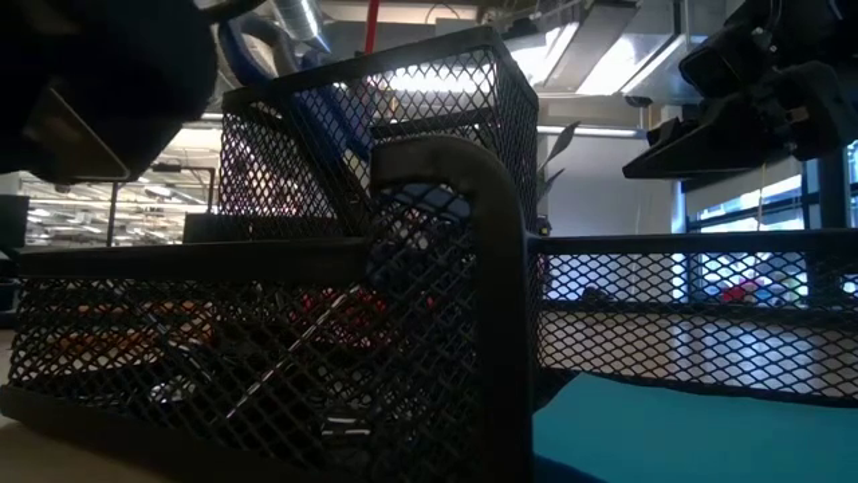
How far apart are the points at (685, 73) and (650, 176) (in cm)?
10.0
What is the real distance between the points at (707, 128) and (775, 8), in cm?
13.9
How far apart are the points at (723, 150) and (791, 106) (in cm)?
4.9
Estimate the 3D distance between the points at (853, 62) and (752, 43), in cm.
10.6
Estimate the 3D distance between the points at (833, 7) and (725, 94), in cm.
12.3
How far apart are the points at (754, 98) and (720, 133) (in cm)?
4.0
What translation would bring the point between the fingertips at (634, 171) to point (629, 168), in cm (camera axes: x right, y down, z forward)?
0.3, -0.5, 1.7
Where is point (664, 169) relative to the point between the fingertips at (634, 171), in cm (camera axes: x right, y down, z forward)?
1.3, 0.3, -2.3
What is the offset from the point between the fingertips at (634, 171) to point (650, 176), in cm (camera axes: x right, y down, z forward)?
2.4, 0.2, 1.9
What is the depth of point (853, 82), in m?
0.354
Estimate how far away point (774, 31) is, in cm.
33.5
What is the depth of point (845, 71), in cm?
35.7
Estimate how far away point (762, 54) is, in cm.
33.4
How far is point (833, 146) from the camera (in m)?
0.288
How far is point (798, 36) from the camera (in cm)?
36.7
